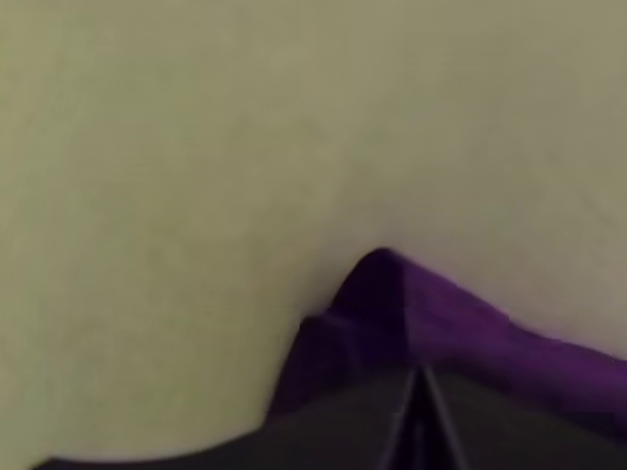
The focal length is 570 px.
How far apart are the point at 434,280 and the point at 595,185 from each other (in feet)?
0.321

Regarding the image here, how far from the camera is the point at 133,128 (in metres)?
0.196

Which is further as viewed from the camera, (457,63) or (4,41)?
(457,63)

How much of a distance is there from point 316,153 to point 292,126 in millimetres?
14

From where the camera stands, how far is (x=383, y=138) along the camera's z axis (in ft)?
0.718

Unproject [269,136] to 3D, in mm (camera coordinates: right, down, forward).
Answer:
(-17, -36, 208)

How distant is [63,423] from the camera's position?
0.184m

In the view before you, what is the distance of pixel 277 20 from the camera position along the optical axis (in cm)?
21.1

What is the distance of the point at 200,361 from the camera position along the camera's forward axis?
198 mm

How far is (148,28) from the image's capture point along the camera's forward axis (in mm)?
199

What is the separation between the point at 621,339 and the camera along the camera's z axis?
24.4cm

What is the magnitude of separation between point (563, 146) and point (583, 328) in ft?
0.282

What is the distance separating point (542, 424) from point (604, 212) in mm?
216

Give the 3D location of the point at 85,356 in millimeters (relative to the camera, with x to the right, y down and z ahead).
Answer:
(-83, 42, 188)

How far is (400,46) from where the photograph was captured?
22.3 cm

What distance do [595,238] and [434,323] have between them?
95 mm

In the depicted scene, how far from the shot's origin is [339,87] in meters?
0.215

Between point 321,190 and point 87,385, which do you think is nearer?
point 87,385

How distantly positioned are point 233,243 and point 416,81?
3.89 inches

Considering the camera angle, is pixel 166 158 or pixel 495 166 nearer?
pixel 166 158

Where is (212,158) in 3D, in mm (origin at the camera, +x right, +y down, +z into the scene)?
(-37, -28, 203)
